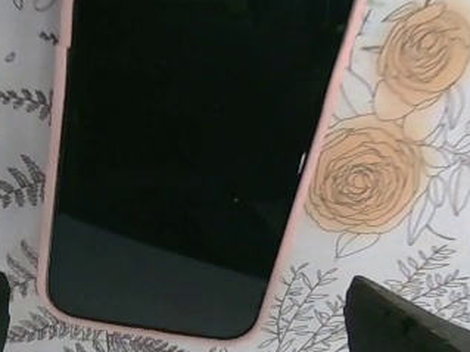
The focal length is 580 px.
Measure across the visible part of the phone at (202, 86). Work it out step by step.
Physical size ≈ 7.4 cm
Opposite edges: (58, 70), (324, 101)
Size in pixels = √((324 − 58)² + (101 − 70)²) = 268 px
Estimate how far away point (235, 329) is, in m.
0.193
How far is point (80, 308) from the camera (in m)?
0.188
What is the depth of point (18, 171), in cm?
17.8
